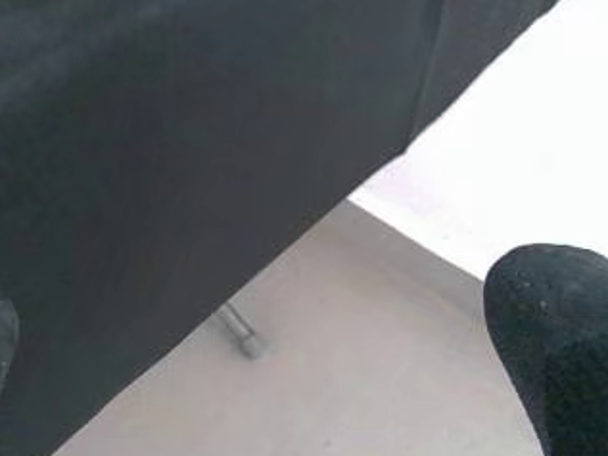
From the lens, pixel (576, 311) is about 8.7 centimeters away.
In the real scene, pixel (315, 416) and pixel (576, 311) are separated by 82.9 centimeters, point to point.
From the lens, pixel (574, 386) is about 8.5 centimeters away.
